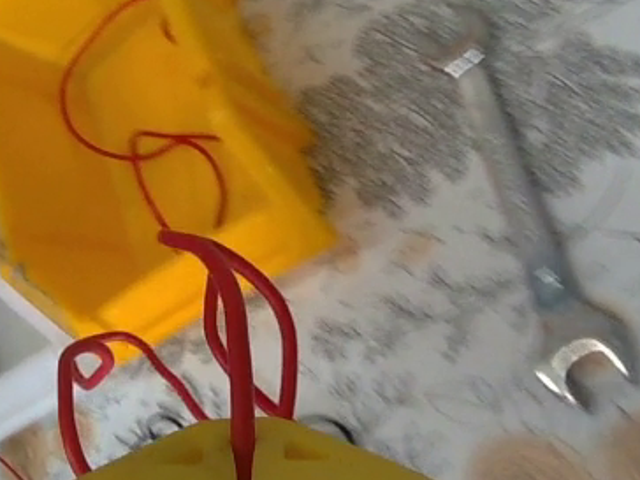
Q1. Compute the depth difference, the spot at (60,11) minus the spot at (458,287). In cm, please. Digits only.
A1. 5.9

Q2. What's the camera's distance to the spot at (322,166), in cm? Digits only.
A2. 29.2

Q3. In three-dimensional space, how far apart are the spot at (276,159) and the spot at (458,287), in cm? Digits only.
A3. 8.1

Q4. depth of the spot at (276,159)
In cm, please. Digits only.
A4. 24.6

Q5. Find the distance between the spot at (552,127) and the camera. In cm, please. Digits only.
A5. 24.9

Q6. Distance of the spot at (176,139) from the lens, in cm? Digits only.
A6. 32.7

